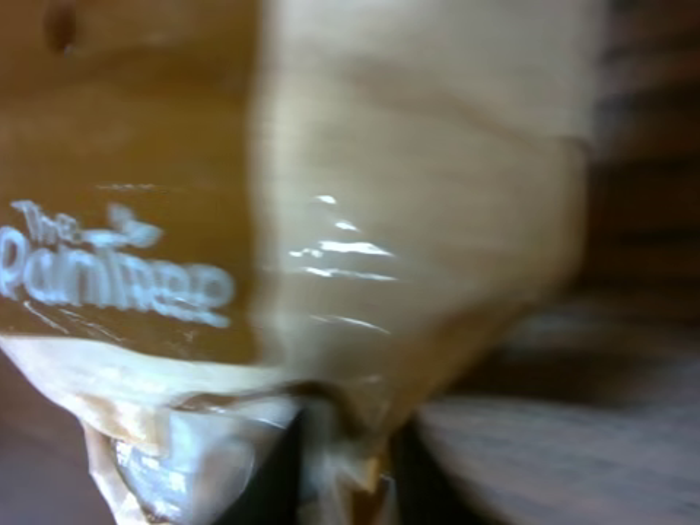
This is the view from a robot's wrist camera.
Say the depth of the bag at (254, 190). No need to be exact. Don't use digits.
ten centimetres
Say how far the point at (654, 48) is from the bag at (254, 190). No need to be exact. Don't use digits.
seven centimetres
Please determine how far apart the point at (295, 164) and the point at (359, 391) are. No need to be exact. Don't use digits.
five centimetres
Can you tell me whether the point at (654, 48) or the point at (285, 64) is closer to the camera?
the point at (654, 48)
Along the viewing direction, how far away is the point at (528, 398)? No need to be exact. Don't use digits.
nine centimetres
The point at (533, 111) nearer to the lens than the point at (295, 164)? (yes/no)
yes
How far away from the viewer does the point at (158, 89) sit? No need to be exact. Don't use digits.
ten centimetres
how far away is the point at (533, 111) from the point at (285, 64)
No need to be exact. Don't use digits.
four centimetres
